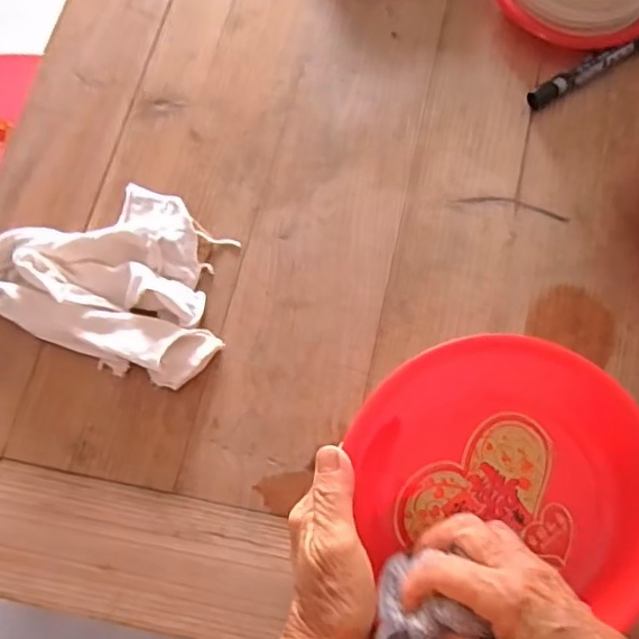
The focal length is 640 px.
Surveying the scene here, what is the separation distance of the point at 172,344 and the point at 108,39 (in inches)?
10.61

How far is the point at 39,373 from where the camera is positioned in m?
0.46

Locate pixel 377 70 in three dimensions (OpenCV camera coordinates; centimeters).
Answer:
(4.8, -19.0, 52.7)

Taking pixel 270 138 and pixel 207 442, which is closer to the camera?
pixel 207 442

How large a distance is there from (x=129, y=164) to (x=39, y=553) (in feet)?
0.91

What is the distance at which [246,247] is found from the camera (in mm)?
478

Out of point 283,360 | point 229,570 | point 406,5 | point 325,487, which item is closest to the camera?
point 325,487

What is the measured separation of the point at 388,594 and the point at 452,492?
0.248 feet

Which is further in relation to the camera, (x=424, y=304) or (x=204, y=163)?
(x=204, y=163)

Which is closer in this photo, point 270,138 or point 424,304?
point 424,304

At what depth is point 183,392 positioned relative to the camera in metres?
0.44

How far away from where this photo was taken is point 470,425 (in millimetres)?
378

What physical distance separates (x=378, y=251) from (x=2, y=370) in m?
0.26

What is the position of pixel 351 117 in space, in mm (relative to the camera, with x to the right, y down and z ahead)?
(28, -150, 511)

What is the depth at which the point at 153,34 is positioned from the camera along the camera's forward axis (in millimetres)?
555

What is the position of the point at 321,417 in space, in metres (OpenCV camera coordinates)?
(0.002, 0.065, 0.418)

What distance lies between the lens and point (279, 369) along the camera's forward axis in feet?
1.43

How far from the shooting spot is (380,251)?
0.46 meters

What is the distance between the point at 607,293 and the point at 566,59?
0.19 m

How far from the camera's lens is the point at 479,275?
44.4 cm

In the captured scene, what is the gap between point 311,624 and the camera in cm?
31.0

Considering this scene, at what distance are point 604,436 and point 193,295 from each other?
28.2cm

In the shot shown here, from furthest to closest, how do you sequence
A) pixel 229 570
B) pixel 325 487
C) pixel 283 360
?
1. pixel 283 360
2. pixel 229 570
3. pixel 325 487
